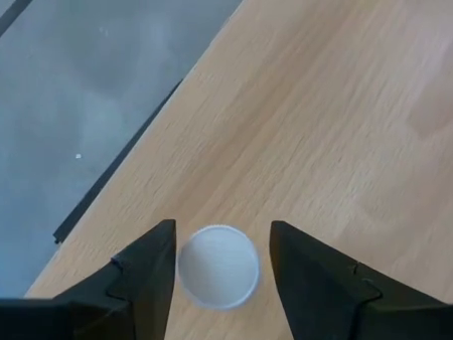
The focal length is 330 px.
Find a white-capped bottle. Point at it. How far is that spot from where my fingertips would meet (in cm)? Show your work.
Where the fingertips would meet: pixel (229, 236), depth ≈ 11.0 cm
White-capped bottle: pixel (218, 267), depth ≈ 10.0 cm
Ahead = object depth - fingertip depth = 10.0 - 11.0 = -1.0 cm
Right of the fingertips ≈ -0.4 cm
Down from the fingertips ≈ 0.8 cm
Distance = √(ahead² + right² + down²) = √((-1.0)² + (-0.4)² + 0.8²) = 1.3 cm
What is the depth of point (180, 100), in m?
0.188
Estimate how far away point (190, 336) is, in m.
0.155
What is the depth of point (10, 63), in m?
1.262
